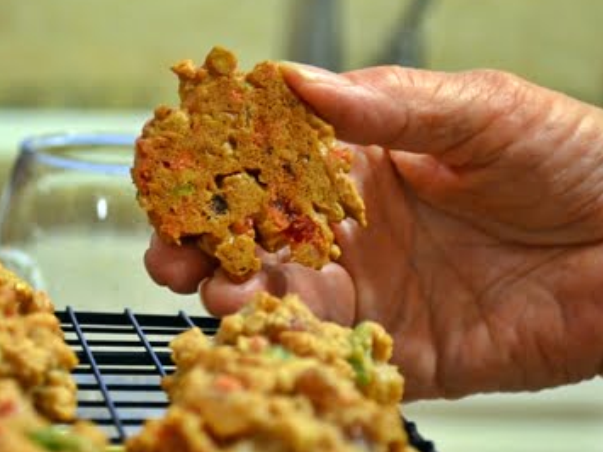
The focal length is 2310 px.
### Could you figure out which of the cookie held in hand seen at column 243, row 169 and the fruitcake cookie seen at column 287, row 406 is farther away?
the cookie held in hand

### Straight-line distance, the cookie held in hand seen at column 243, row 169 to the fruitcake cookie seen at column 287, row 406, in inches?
about 5.3 inches

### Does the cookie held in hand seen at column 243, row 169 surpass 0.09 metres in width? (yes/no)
no

